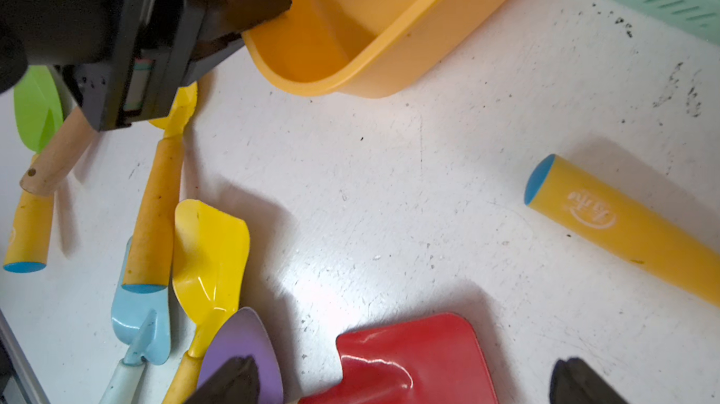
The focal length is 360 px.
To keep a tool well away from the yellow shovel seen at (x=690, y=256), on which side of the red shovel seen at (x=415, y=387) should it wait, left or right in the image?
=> Left.
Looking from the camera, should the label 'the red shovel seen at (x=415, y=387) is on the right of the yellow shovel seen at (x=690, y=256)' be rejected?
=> Yes.
